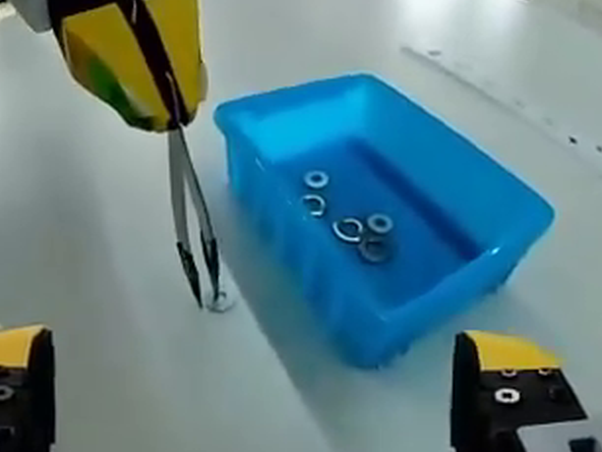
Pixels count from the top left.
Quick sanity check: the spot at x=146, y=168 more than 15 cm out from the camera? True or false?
true
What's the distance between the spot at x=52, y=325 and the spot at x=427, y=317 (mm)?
Estimated: 173 mm.
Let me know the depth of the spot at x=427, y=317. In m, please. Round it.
Somewhere near 0.15 m.
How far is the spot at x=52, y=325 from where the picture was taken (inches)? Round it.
Maybe 7 in.
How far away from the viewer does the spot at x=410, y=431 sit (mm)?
162 mm, roughly.
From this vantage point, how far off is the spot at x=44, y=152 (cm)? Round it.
27 cm or so.
